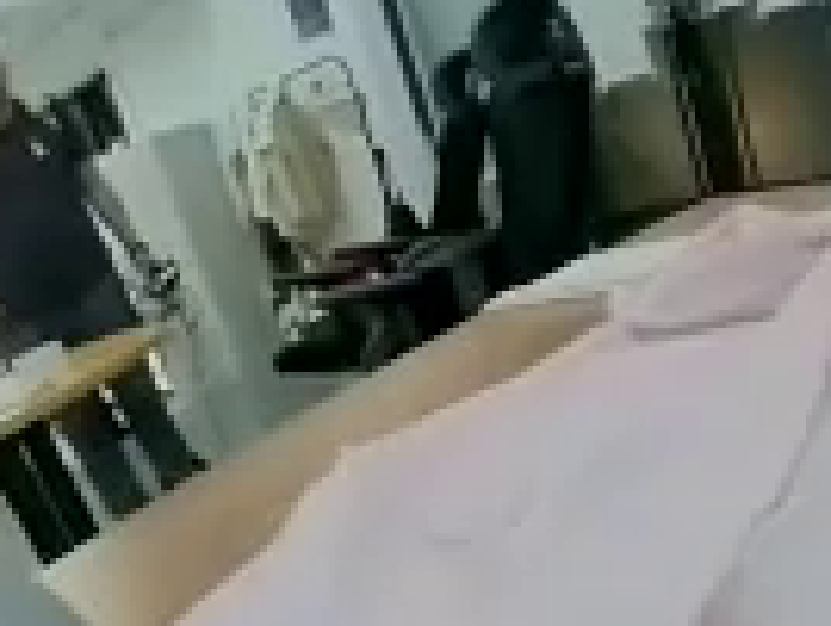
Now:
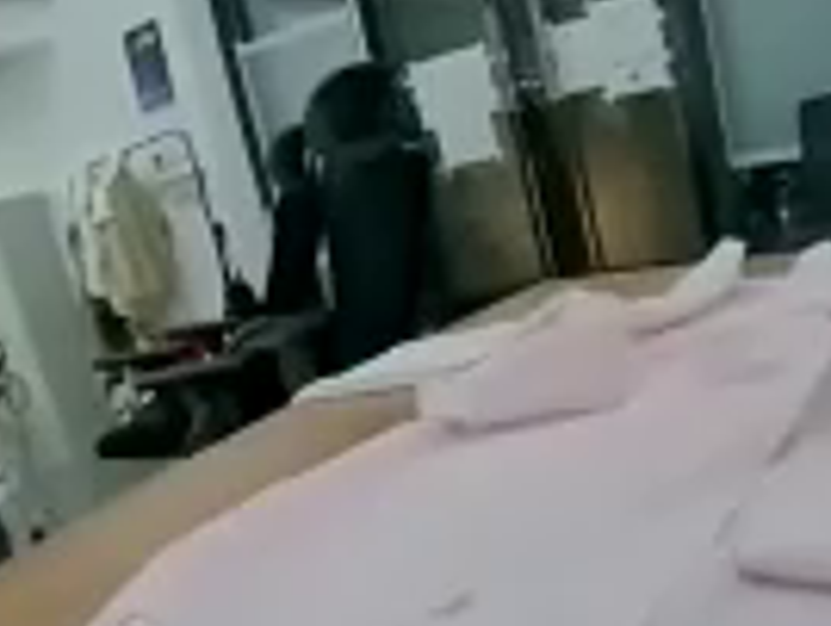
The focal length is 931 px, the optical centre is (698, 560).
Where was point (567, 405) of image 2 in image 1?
[745, 311]
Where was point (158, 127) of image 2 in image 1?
[316, 53]
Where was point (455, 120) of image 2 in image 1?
[608, 38]
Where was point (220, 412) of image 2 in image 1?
[397, 327]
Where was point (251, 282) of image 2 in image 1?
[413, 203]
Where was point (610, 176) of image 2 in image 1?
[766, 92]
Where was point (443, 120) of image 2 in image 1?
[596, 39]
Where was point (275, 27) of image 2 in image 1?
out of view
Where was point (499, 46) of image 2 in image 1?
out of view
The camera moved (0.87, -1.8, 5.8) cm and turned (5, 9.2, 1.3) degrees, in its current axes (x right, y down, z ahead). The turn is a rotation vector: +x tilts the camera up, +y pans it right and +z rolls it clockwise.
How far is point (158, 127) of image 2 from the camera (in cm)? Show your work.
In image 1: (316, 53)
Lens distortion: too large to triangulate
Depth by eye ≈ 446.0 cm
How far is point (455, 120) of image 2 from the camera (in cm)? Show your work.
In image 1: (608, 38)
Lens distortion: too large to triangulate
Depth by eye ≈ 432.8 cm
